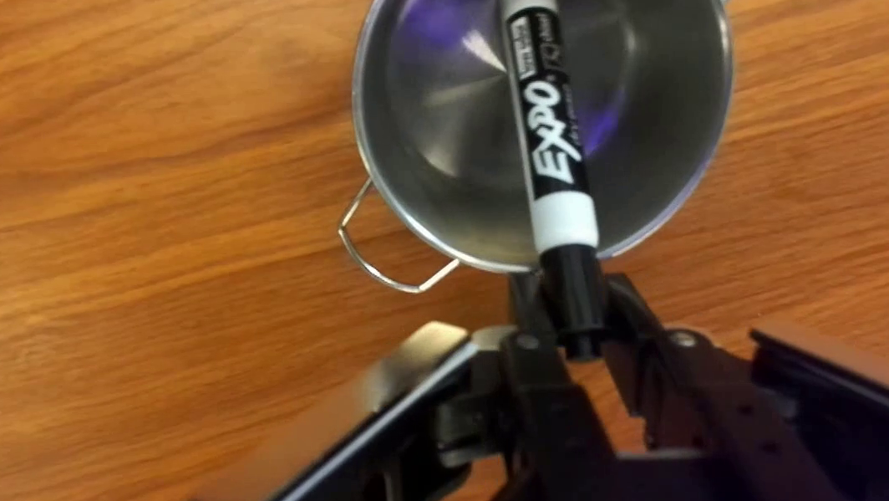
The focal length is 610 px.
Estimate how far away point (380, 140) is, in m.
0.168
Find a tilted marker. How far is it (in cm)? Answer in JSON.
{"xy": [551, 131], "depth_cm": 16.4}
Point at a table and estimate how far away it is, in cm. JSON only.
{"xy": [146, 294], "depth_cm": 23.1}
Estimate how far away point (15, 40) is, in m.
0.198
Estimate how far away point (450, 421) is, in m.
0.116
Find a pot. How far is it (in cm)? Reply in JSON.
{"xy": [680, 102], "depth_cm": 17.6}
